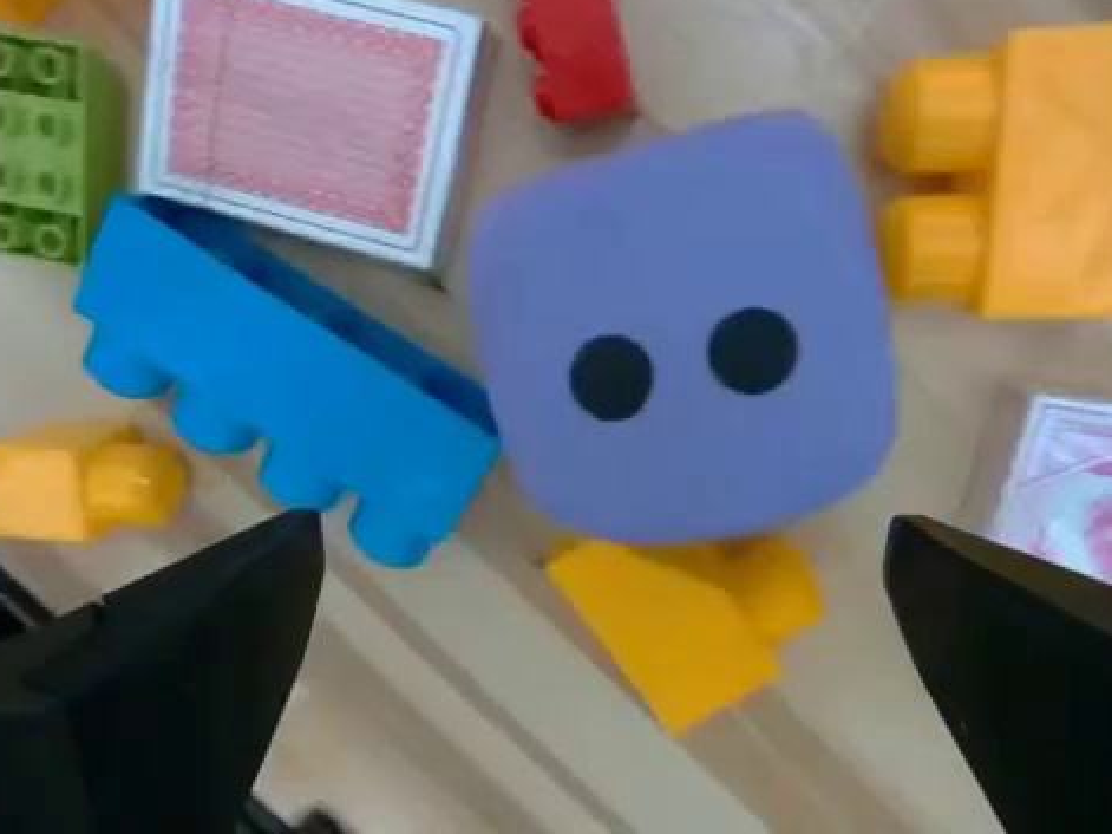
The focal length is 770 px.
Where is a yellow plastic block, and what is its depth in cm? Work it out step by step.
Location: (1047, 121)
Edges: (1043, 29), (1043, 317)
Apparent span = 317 - 29 = 288 px
True span ≈ 6.3 cm
Depth = focal length · true span / apparent span = 770 · 6.3 / 288 = 16.8 cm
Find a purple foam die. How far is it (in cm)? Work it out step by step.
Location: (681, 301)
Edges: (489, 396), (881, 289)
Apparent span = √((881 - 489)² + (396 - 289)²) = 406 px
True span ≈ 7.8 cm
Depth = focal length · true span / apparent span = 770 · 7.8 / 406 = 14.8 cm
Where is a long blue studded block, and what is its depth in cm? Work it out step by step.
Location: (291, 372)
Edges: (93, 254), (469, 502)
Apparent span = √((469 - 93)² + (502 - 254)²) = 450 px
True span ≈ 12.8 cm
Depth = focal length · true span / apparent span = 770 · 12.8 / 450 = 21.9 cm
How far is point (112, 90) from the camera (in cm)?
22.8
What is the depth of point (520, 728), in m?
0.267
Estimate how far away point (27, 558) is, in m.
0.283
